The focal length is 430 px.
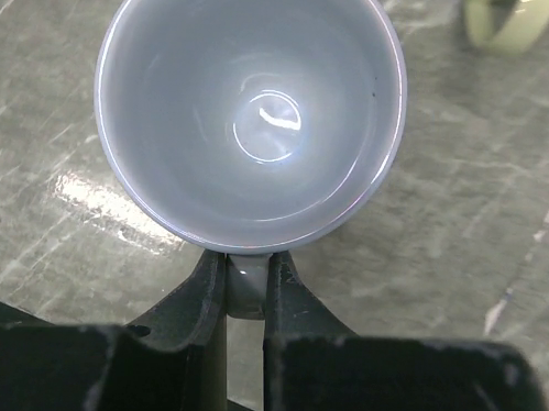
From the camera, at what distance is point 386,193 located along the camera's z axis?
24.8 centimetres

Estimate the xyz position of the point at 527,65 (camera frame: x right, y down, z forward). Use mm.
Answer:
(145, -80, 244)

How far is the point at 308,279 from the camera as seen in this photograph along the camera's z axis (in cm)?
25.2

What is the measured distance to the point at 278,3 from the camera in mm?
120

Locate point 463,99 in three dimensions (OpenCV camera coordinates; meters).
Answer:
(0.108, -0.061, 0.244)

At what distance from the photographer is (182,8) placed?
11.6 centimetres

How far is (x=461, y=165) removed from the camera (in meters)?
0.249

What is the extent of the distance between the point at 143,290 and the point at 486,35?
22.9 centimetres

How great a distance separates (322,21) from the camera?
0.393 feet

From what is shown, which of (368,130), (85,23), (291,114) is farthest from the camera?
(85,23)

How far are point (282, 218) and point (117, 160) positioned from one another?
47 millimetres

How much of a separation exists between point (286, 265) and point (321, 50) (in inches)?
2.50

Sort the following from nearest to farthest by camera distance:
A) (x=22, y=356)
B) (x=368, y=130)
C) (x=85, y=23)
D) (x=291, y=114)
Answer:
(x=22, y=356)
(x=368, y=130)
(x=291, y=114)
(x=85, y=23)

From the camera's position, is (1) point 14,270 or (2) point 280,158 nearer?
(2) point 280,158

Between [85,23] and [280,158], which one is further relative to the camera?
[85,23]

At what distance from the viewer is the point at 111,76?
109 mm

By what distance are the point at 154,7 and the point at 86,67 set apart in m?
0.140

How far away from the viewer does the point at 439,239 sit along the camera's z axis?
0.253 m

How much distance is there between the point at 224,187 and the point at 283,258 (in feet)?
0.096

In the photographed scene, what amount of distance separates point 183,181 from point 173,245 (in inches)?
4.98

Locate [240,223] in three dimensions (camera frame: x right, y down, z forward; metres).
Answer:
(-0.010, 0.005, 0.123)

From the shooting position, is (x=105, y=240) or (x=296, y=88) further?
(x=105, y=240)

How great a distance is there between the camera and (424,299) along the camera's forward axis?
0.845 ft
